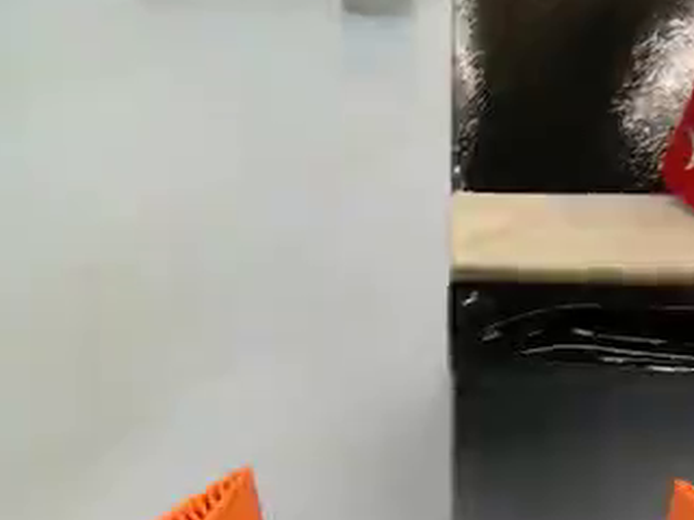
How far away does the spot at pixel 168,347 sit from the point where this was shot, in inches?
Roughly 48.9in.

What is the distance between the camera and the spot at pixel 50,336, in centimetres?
The spot at pixel 50,336 sits about 130.7cm away.

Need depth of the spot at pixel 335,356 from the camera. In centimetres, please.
Depth: 116.2cm.

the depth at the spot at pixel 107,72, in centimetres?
Approximately 204.7cm.

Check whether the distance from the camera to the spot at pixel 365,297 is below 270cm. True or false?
true

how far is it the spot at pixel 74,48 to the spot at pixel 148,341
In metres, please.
About 1.334m apart.

